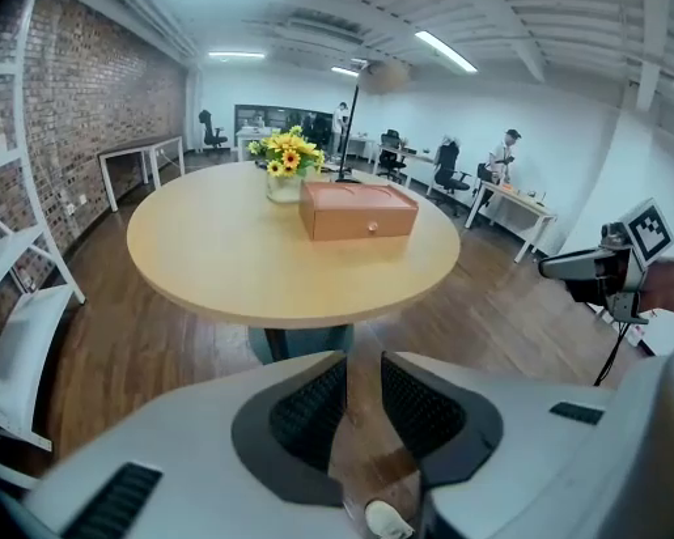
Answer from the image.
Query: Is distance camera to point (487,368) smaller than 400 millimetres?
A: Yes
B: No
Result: B
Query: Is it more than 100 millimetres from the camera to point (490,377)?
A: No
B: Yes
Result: A
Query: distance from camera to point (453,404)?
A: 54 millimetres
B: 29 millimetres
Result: A
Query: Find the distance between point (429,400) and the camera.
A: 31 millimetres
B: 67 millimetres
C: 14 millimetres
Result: B
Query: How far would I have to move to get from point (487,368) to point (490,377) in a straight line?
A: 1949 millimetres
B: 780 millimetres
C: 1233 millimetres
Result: C
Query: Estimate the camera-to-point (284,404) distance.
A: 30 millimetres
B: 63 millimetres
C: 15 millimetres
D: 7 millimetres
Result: B
